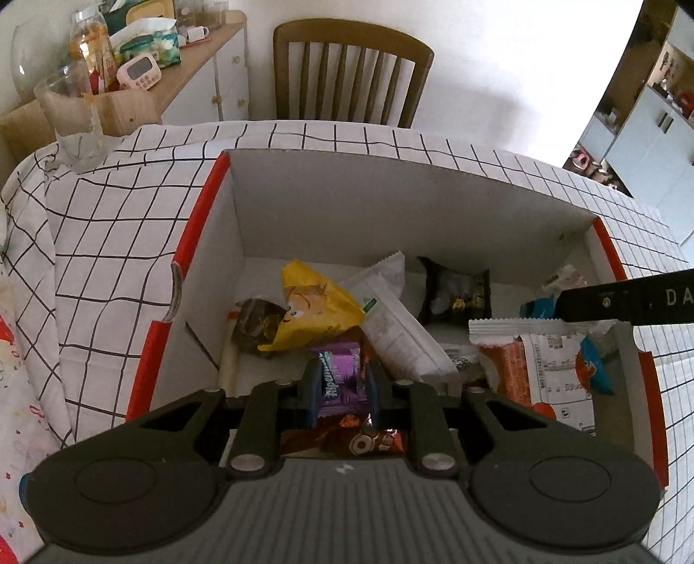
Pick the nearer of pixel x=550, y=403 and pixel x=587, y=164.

pixel x=550, y=403

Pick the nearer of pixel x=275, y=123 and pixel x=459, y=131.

pixel x=275, y=123

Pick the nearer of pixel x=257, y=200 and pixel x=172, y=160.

pixel x=257, y=200

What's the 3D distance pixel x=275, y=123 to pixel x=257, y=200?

~215 millimetres

